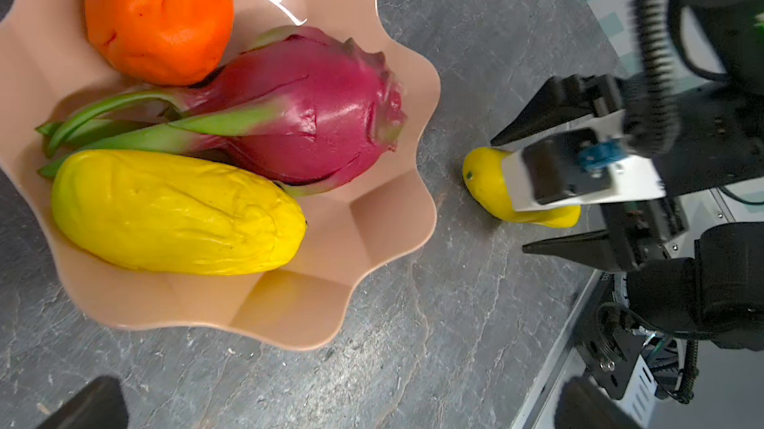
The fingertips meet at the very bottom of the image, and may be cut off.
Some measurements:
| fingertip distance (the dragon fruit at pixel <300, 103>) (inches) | 5.6 |
